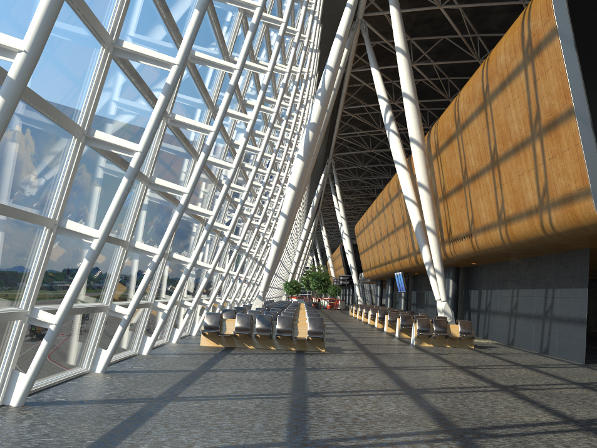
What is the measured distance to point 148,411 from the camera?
6.33m

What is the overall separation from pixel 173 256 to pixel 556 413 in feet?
26.3

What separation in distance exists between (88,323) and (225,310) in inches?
350

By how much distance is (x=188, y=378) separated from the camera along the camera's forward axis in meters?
8.84

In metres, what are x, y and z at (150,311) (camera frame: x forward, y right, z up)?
(11.82, -3.19, -1.89)

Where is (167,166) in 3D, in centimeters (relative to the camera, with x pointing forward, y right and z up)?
(1048, -243, 106)

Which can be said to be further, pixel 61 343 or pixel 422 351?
pixel 422 351

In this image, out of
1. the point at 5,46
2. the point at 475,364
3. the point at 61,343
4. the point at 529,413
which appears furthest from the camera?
the point at 475,364

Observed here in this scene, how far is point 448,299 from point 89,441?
867 inches

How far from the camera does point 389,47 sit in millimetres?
36069

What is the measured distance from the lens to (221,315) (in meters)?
14.7

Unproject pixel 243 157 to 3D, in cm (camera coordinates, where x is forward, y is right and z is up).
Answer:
(1775, -173, 206)

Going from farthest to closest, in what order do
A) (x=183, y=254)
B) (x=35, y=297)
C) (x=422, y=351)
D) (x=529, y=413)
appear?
1. (x=422, y=351)
2. (x=183, y=254)
3. (x=529, y=413)
4. (x=35, y=297)

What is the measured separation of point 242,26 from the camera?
13.1 metres

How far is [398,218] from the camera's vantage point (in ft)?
98.4

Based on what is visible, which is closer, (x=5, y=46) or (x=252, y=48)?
(x=5, y=46)

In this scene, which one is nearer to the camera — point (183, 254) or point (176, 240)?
point (176, 240)

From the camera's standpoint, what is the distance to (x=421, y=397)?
8.10 metres

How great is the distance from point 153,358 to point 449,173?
1268 cm

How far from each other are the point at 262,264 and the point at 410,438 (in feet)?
74.3

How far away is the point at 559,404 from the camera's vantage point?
317 inches

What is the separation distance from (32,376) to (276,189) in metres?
25.3

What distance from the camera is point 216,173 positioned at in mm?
14818
